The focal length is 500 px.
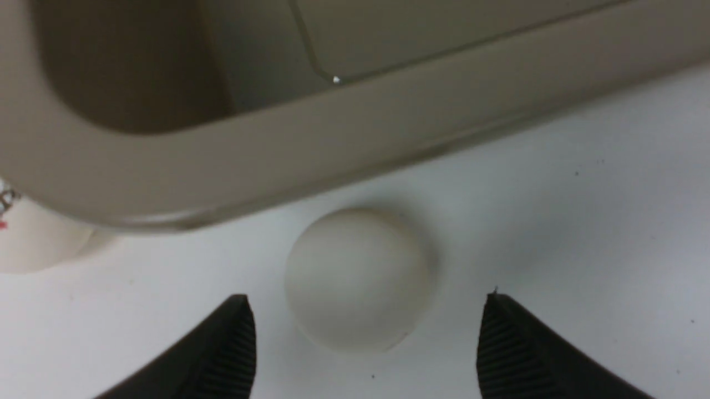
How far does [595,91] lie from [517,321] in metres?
0.046

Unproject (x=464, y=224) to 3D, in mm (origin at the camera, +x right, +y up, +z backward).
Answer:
(37, -6, -171)

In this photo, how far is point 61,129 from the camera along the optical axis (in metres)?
0.079

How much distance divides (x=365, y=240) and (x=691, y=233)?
11.2cm

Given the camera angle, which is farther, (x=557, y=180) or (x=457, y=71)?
(x=557, y=180)

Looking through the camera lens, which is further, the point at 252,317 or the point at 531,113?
the point at 252,317

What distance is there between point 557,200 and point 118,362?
6.01 inches

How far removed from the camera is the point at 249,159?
80 millimetres

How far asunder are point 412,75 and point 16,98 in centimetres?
6.4

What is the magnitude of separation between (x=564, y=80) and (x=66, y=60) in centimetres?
8.5

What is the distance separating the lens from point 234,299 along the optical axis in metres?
0.112

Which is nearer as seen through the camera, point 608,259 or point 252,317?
point 252,317

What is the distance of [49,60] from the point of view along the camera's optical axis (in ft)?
0.274

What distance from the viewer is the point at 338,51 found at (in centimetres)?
19.1

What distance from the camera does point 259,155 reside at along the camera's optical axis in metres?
0.080

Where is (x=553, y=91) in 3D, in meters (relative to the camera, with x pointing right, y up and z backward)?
(0.033, 0.019, -0.084)

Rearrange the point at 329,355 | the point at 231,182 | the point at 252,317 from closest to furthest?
the point at 231,182
the point at 252,317
the point at 329,355

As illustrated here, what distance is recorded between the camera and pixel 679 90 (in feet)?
0.625

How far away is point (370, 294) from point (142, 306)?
7.3 centimetres

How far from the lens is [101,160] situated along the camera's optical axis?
78 millimetres

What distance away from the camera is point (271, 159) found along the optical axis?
8.0 centimetres

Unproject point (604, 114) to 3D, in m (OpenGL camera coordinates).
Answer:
(0.091, 0.034, -0.186)

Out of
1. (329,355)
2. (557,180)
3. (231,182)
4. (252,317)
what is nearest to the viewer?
(231,182)
